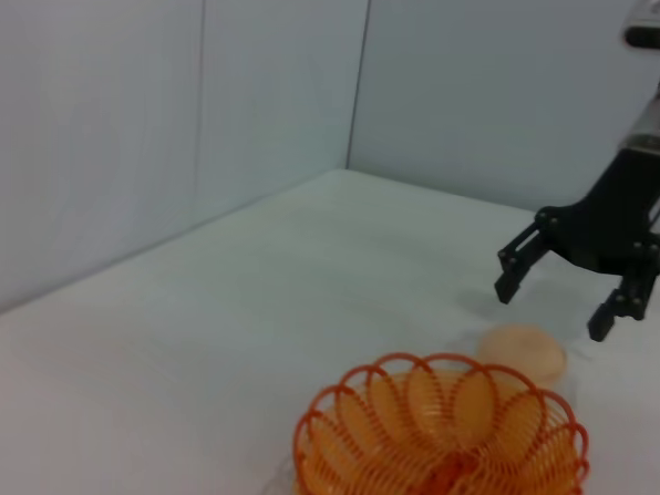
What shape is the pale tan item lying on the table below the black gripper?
Roughly round.
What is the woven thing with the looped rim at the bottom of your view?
It is a basket.
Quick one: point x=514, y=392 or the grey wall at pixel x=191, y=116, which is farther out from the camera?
the grey wall at pixel x=191, y=116
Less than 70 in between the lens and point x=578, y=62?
yes
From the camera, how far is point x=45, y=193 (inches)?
19.9 in
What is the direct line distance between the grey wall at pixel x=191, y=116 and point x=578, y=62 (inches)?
19.4 in
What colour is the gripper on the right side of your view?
Black.
